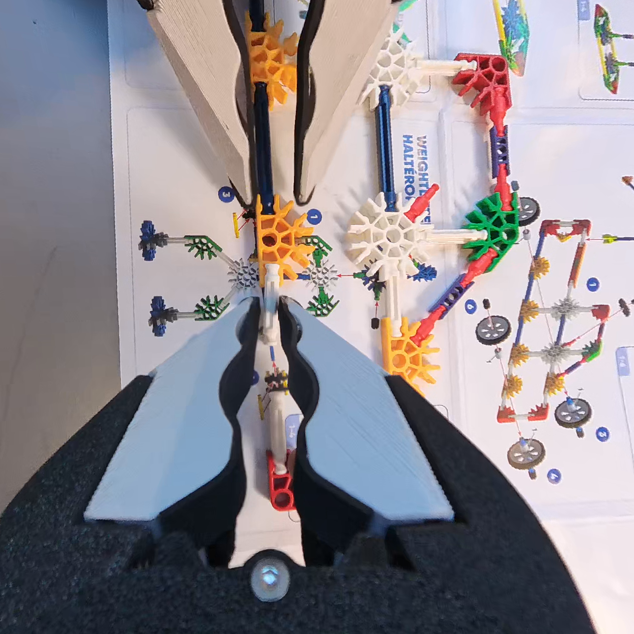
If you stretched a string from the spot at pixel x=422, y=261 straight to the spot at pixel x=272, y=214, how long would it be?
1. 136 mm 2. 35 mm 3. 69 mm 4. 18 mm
3
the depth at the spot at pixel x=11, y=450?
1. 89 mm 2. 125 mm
2
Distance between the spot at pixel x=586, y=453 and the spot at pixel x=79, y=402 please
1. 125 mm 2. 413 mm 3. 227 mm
3
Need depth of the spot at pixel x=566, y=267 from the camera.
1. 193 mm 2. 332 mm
1
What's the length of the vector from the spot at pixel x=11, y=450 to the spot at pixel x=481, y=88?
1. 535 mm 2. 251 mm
2
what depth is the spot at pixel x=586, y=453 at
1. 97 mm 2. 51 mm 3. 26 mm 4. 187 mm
4
